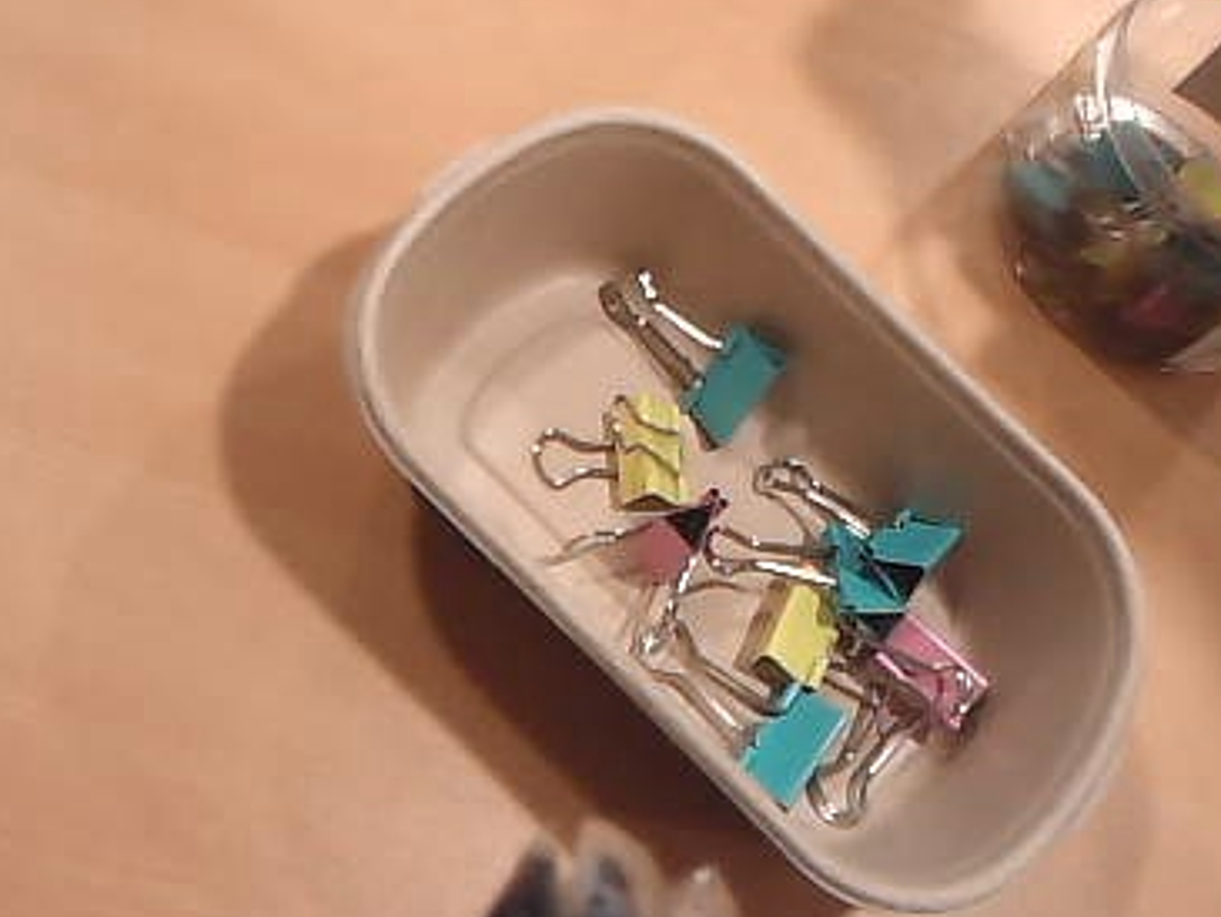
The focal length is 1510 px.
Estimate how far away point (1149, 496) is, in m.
0.424
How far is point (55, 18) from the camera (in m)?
0.377
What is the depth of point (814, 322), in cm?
37.1
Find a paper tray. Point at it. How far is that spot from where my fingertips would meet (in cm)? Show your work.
Where the fingertips would meet: at (558, 907), depth ≈ 9.5 cm
Paper tray: at (483, 336), depth ≈ 37.0 cm
Ahead = object depth − fingertip depth = 37.0 − 9.5 = 27.5 cm
Right of the fingertips ≈ -4.6 cm
Down from the fingertips ≈ -2.9 cm
Distance = √(ahead² + right² + down²) = √(27.5² + (-4.6)² + (-2.9)²) = 28.0 cm
